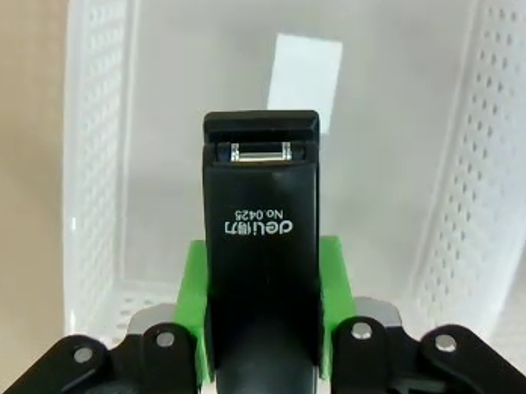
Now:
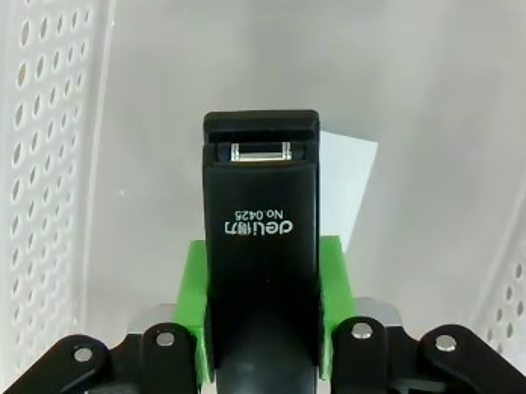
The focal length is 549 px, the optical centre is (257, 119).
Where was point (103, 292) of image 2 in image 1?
[139, 186]
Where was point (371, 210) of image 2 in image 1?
[343, 97]
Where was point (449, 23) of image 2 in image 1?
out of view
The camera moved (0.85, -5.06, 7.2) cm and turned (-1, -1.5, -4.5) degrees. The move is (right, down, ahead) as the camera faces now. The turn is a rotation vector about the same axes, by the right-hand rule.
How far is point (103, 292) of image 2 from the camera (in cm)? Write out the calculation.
Match in image 1: (139, 186)
Lens distortion: too large to triangulate
Estimated depth ≈ 23.4 cm
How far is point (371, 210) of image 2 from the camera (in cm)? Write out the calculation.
Match in image 1: (343, 97)
Lens distortion: small
With the camera's turn undone = (343, 97) rotated by (1, 1.5, 4.5) degrees = (360, 95)
Disparity in y = 95 - 210 = -115 px
Pixels from centre = 95 - 119 = -24 px
Depth = (focal length · move down - pixels from centre · move ahead) / disparity = (549 · (-5.06) - (-24) · 7.2) / (-115) = (-2777.94 - (-172.8)) / (-115) = -2605.14 / (-115) = 22.7 cm
